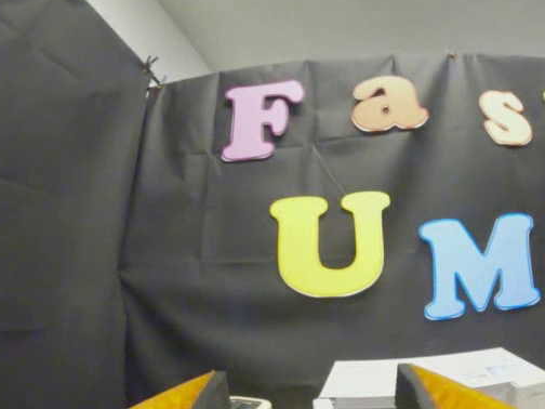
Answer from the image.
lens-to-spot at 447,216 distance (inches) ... 36.5
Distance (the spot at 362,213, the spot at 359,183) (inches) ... 4.5
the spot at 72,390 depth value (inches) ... 27.8
